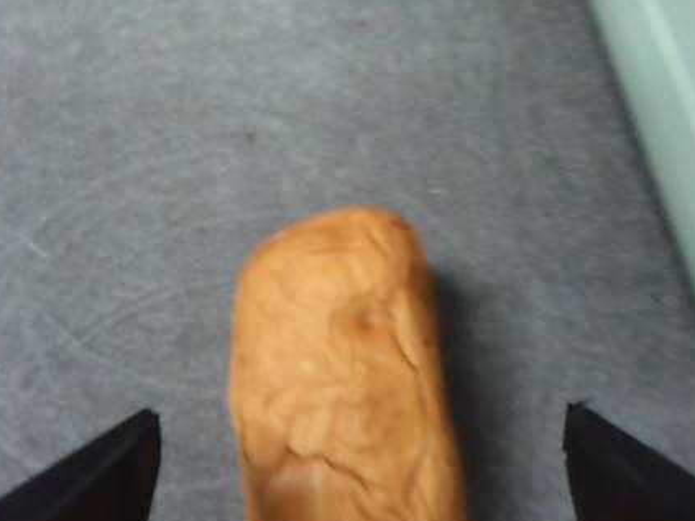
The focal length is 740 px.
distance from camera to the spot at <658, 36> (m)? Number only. 0.171
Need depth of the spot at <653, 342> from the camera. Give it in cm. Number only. 20.0
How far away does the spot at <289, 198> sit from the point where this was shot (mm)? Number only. 216
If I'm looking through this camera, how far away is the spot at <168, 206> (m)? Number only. 0.216
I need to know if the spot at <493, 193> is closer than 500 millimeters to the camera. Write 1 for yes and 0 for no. 1
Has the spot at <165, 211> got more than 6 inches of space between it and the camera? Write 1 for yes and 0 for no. 1
